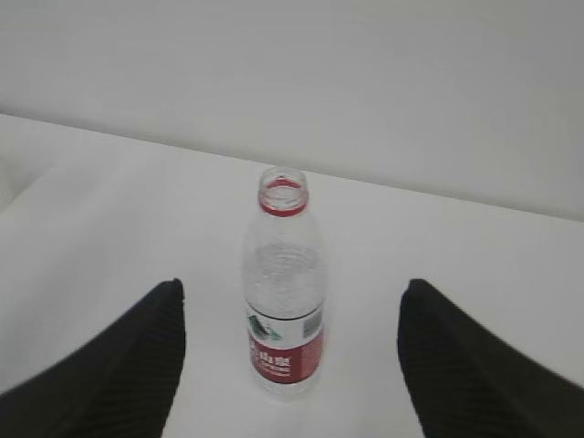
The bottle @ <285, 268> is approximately 59 mm in width.
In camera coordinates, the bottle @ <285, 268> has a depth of 296 mm.
